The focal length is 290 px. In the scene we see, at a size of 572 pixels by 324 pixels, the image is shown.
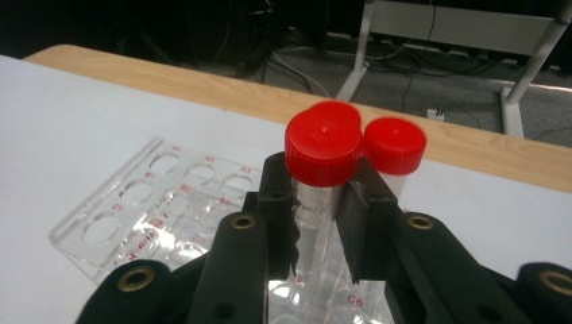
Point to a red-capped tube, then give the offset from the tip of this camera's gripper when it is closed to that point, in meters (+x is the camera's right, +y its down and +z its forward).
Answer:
[323,176], offset (0.000, -0.003, -0.046)

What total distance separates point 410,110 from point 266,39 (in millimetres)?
914

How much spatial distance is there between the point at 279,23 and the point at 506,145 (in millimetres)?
1770

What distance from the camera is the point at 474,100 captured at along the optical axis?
4.759ft

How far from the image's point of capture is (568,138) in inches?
49.11

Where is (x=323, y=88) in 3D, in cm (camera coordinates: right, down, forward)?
(20.0, -38.8, 155.9)

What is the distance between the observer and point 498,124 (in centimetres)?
131.7

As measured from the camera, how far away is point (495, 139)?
0.32 metres

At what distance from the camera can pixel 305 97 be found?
1.258 feet

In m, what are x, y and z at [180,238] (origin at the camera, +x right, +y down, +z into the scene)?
(-0.050, 0.036, 0.138)

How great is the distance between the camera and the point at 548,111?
1382 mm

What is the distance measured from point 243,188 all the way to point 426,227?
0.346ft

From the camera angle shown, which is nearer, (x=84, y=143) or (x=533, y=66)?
(x=84, y=143)

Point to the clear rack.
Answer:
(145, 208)

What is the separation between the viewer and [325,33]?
1474 mm

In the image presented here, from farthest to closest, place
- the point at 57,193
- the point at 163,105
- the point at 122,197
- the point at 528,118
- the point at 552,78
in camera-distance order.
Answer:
1. the point at 552,78
2. the point at 528,118
3. the point at 163,105
4. the point at 57,193
5. the point at 122,197

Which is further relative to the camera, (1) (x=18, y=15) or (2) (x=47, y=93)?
(1) (x=18, y=15)

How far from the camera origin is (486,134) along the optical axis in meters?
0.33

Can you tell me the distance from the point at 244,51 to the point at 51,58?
1.15 m
